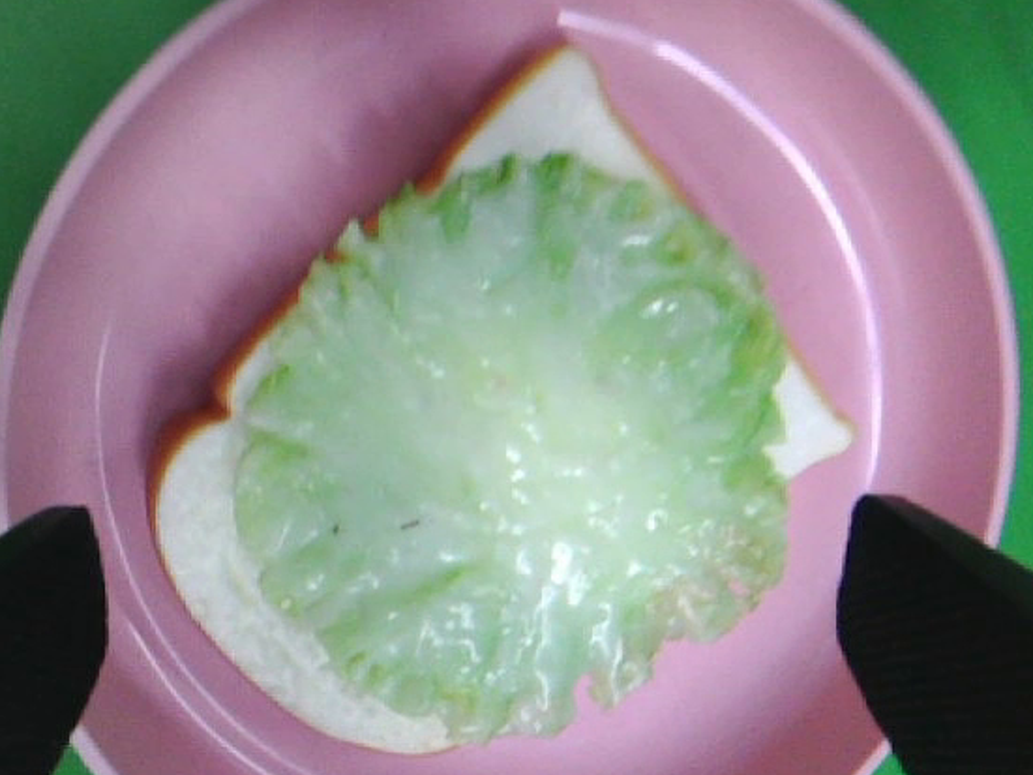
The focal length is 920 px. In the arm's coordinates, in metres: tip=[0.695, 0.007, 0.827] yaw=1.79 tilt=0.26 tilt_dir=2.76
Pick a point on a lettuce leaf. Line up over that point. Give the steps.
Lettuce leaf: pixel (514, 475)
Where the gripper would land: (416, 431)
Gap right in the image ≈ 0.020 m
Gap up in the image ≈ -0.010 m
Image right, in the arm's axes = (cos(yaw), sin(yaw)) = (cos(1.79), sin(1.79)) = (-0.217, 0.976)
Image up, in the arm's axes = (-sin(yaw), cos(yaw)) = (-0.976, -0.217)
Move = gap right * image right + gap up * image up = 0.020 * (-0.217, 0.976) + (-0.010) * (-0.976, -0.217) = (0.005, 0.022) m
New position = tip + move = (0.695, 0.007) + (0.005, 0.022) = (0.700, 0.029) m
Length of the move = sqrt(0.005^2 + 0.022^2) = 0.023 m
Lined up already (within 0.02 m)? 0.023 >= 0.02, so no
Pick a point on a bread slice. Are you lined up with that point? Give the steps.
Bread slice: pixel (570, 100)
Where the gripper would land: (416, 431)
Gap right in the image ≈ 0.032 m
Gap up in the image ≈ 0.067 m
Image right, in the arm's axes = (cos(yaw), sin(yaw)) = (cos(1.79), sin(1.79)) = (-0.217, 0.976)
Image up, in the arm's axes = (-sin(yaw), cos(yaw)) = (-0.976, -0.217)
Move = gap right * image right + gap up * image up = 0.032 * (-0.217, 0.976) + 0.067 * (-0.976, -0.217) = (-0.072, 0.017) m
New position = tip + move = (0.695, 0.007) + (-0.072, 0.017) = (0.623, 0.024) m
Length of the move = sqrt((-0.072)^2 + 0.017^2) = 0.074 m
Lined up (within 0.02 m)? 0.074 >= 0.02, so no
